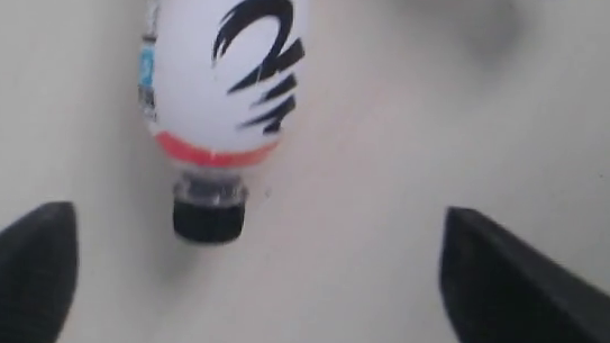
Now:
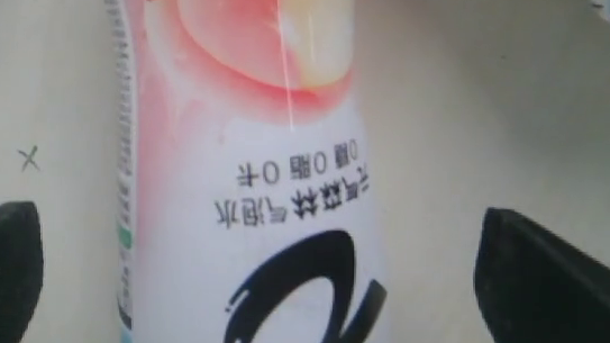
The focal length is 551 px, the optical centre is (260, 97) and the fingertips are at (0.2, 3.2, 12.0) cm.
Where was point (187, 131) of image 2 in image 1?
out of view
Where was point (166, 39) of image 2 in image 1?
out of view
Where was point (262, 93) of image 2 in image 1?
out of view
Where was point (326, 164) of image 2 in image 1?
out of view
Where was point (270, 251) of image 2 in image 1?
out of view
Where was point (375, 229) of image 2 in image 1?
[307, 13]
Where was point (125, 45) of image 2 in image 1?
out of view
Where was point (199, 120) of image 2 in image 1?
out of view
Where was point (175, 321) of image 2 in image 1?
[189, 27]
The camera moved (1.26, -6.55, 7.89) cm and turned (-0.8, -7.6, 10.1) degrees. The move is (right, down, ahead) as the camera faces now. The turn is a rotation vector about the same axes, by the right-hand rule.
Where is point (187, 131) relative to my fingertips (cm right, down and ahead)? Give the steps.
In image 1: out of view, so can't triangulate
Depth by eye ~ 10.1 cm
Right of the camera = (x - centre x) * depth / focal length = (187 - 260) * 10.1 / 551 = -1.3 cm
Down from the camera = (y - centre y) * depth / focal length = (131 - 97) * 10.1 / 551 = 0.6 cm
From the fingertips = (right, down, depth) - fingertips = (-1.3, 0.6, 10.1) - (0.2, 3.2, 12.0) = (-1.5, -2.6, -1.9) cm
Between the fingers? no
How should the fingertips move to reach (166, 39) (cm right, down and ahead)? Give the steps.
In image 1: out of view, so can't triangulate
Depth by eye ~ 10.1 cm
Right of the camera = (x - centre x) * depth / focal length = (166 - 260) * 10.1 / 551 = -1.7 cm
Down from the camera = (y - centre y) * depth / focal length = (39 - 97) * 10.1 / 551 = -1.1 cm
From the fingertips = (right, down, depth) - fingertips = (-1.7, -1.1, 10.1) - (0.2, 3.2, 12.0) = (-1.9, -4.3, -1.9) cm
Between the fingers? no
